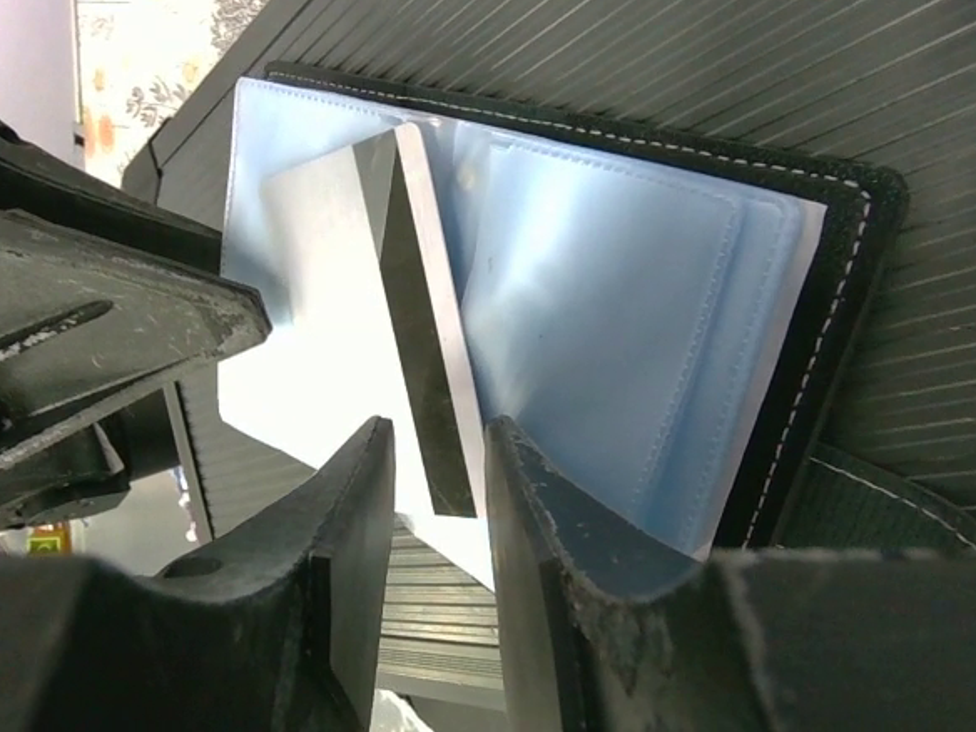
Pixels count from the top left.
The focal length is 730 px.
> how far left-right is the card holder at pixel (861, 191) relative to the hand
5.9 cm right, more or less.
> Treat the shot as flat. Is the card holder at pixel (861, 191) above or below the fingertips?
In the shot, the card holder at pixel (861, 191) is above the fingertips.
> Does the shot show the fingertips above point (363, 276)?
No.
